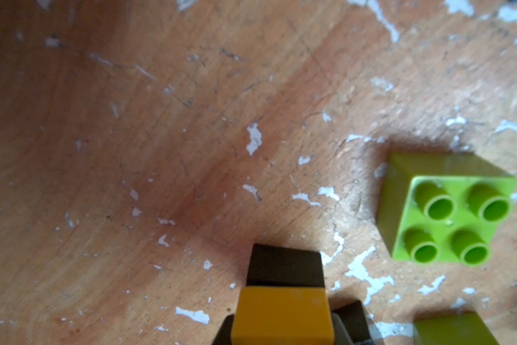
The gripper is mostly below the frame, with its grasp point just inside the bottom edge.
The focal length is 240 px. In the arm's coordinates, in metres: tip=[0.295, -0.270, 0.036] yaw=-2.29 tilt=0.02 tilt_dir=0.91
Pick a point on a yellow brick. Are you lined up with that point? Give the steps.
Yellow brick: pixel (281, 337)
Where the gripper would land: (279, 327)
Gap right in the picture ~ 0.001 m
Gap up in the picture ~ 0.019 m (as if seen from straight overhead; perspective puts the point's pixel below the landing spot)
Picture right, in the arm's axes = (cos(yaw), sin(yaw)) = (cos(-2.29), sin(-2.29)) = (-0.659, -0.752)
Picture up, in the arm's axes = (-sin(yaw), cos(yaw)) = (0.752, -0.659)
Move = gap right * picture right + gap up * picture up = 0.001 * (-0.659, -0.752) + 0.019 * (0.752, -0.659) = (0.014, -0.013) m
New position = tip + move = (0.295, -0.270) + (0.014, -0.013) = (0.309, -0.283) m
Length of the move = sqrt(0.014**2 + (-0.013)**2) = 0.019 m
Lined up (within 0.02 m)? 0.019 < 0.02, so yes
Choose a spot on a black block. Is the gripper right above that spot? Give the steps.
Black block: pixel (281, 266)
Where the gripper would land: (279, 327)
Gap right in the picture ~ 0.000 m
Gap up in the picture ~ 0.018 m
Picture right, in the arm's axes = (cos(yaw), sin(yaw)) = (cos(-2.29), sin(-2.29)) = (-0.659, -0.752)
Picture up, in the arm's axes = (-sin(yaw), cos(yaw)) = (0.752, -0.659)
Move = gap right * picture right + gap up * picture up = 0.000 * (-0.659, -0.752) + 0.018 * (0.752, -0.659) = (0.014, -0.012) m
New position = tip + move = (0.295, -0.270) + (0.014, -0.012) = (0.309, -0.282) m
Length of the move = sqrt(0.014**2 + (-0.012)**2) = 0.018 m
Lined up (within 0.02 m)? 0.018 < 0.02, so yes
